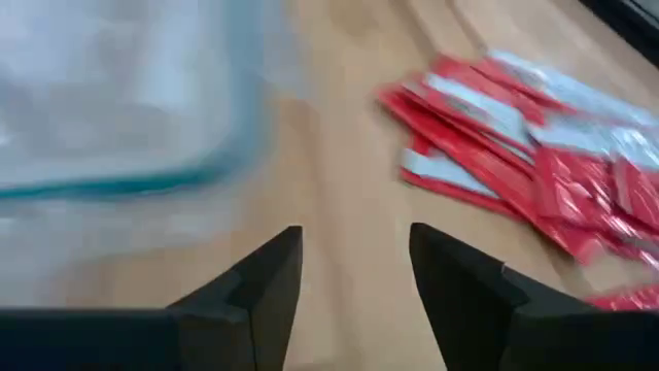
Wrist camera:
What's the distance between the tub near (x=113, y=93) and point (x=414, y=59), in centimetres?
Answer: 22.1
What's the distance between point (x=283, y=158) and the candy near (x=515, y=134), in centimetres?
Answer: 14.8
What's the distance between point (x=421, y=135) and point (x=548, y=134), in centimetres?
Answer: 8.2
What's the distance between point (x=455, y=347) and point (x=523, y=142), in centimetres?
Answer: 17.3
Point (x=455, y=347) or the candy near (x=515, y=134): which one is farther away from the camera?
Answer: candy near (x=515, y=134)
